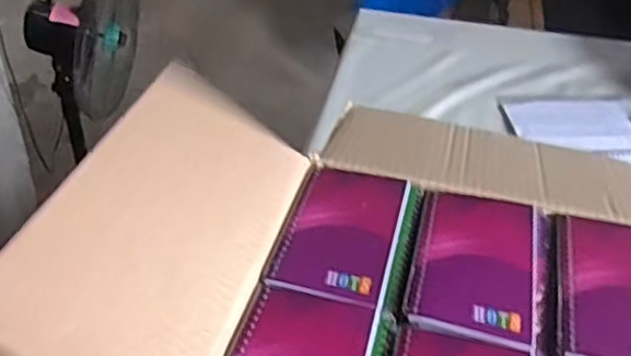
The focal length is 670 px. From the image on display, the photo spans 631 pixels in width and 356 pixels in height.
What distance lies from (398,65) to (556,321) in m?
0.98

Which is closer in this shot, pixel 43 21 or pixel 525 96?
pixel 525 96

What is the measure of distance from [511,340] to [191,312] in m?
0.20

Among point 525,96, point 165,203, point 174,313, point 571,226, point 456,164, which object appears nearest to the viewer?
point 174,313

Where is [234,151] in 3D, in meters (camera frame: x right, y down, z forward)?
(-0.062, -0.021, 0.507)

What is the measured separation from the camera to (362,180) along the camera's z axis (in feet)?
1.81

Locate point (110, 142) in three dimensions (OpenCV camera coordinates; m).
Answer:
(-0.144, -0.025, 0.461)

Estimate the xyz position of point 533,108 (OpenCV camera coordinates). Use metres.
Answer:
(0.397, -0.128, 1.235)

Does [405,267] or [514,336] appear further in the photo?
[405,267]

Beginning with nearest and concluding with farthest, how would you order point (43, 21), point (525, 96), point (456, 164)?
point (456, 164) < point (525, 96) < point (43, 21)

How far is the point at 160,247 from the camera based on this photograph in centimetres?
44.0

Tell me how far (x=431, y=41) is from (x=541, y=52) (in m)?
0.23

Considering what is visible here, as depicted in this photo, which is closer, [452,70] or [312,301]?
[312,301]

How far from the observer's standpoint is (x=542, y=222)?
1.711 feet

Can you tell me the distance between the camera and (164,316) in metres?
0.41

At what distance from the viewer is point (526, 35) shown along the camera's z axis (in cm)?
150.1

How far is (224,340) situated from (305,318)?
0.180 feet

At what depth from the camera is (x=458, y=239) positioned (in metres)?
0.51

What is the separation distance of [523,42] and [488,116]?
40.1cm

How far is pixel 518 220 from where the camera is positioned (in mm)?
523

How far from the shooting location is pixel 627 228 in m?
0.52

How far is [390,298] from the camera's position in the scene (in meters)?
0.47

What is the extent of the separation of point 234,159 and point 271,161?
0.03 metres
